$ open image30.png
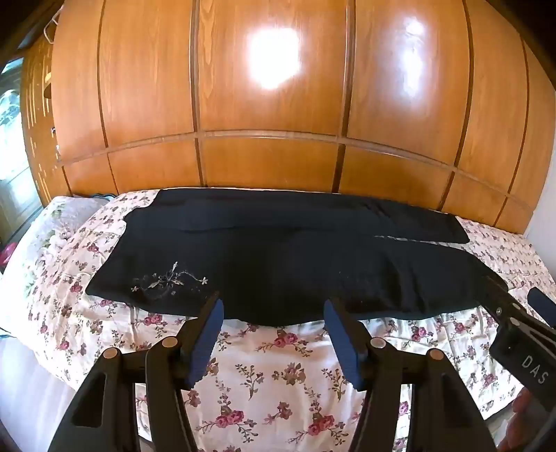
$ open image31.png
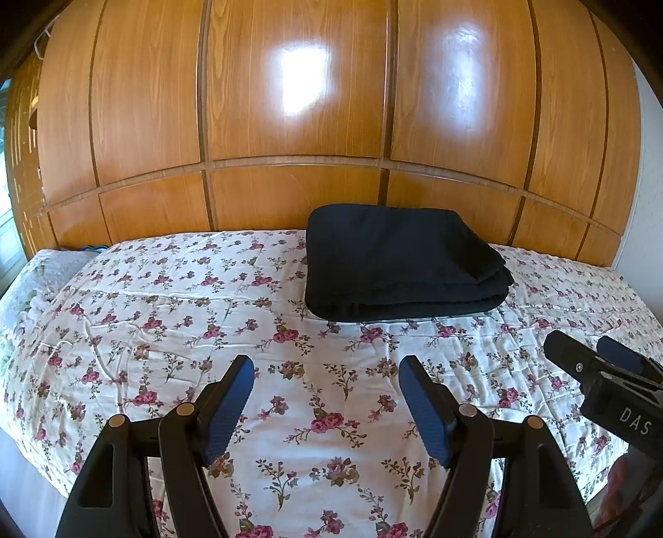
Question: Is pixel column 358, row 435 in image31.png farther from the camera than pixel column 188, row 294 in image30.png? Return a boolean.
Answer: False

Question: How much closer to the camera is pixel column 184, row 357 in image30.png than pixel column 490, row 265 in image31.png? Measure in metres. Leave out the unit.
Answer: 0.232

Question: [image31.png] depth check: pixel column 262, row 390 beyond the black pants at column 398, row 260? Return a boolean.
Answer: False

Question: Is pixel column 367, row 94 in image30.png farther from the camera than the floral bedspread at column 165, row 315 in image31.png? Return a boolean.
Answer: True

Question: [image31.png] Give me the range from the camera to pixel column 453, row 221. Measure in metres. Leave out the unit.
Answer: 0.407

